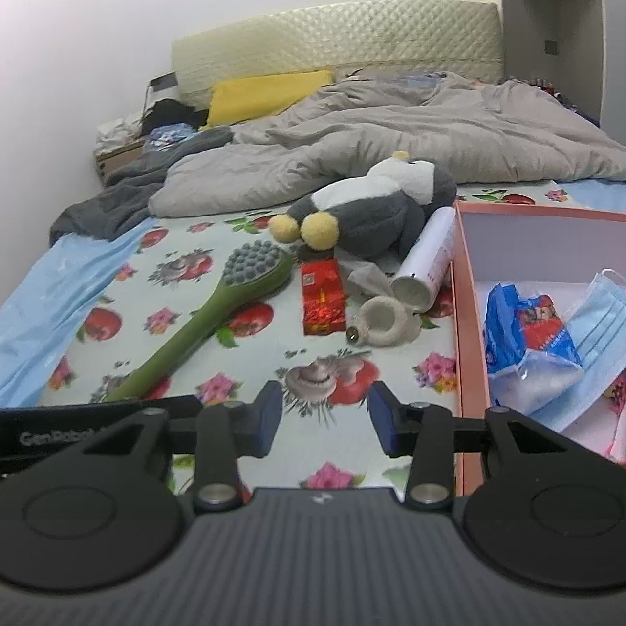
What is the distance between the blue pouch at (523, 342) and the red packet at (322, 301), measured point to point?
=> 0.253 m
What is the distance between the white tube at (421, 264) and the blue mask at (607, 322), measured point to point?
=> 0.234 m
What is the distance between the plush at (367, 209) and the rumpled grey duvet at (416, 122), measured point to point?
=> 0.456 m
